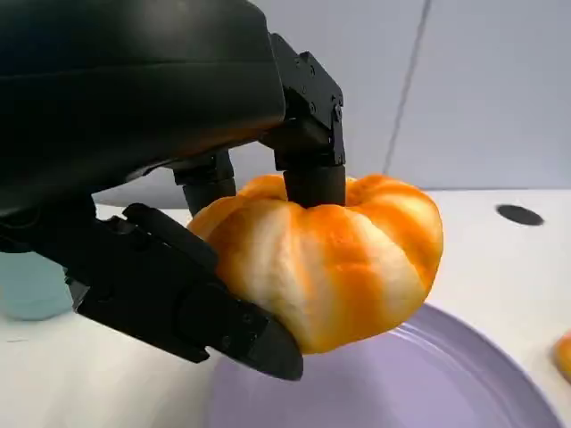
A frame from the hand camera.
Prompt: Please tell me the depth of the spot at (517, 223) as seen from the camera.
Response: Somewhere near 0.438 meters.

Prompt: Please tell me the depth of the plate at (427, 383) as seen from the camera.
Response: Somewhere near 0.232 meters.

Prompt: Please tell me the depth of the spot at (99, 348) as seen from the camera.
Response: Somewhere near 0.245 meters.

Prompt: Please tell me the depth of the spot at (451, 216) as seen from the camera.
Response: Somewhere near 0.444 meters.

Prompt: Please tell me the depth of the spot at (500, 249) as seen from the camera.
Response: Somewhere near 0.385 meters.

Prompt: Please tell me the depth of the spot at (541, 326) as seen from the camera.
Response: Somewhere near 0.288 meters.

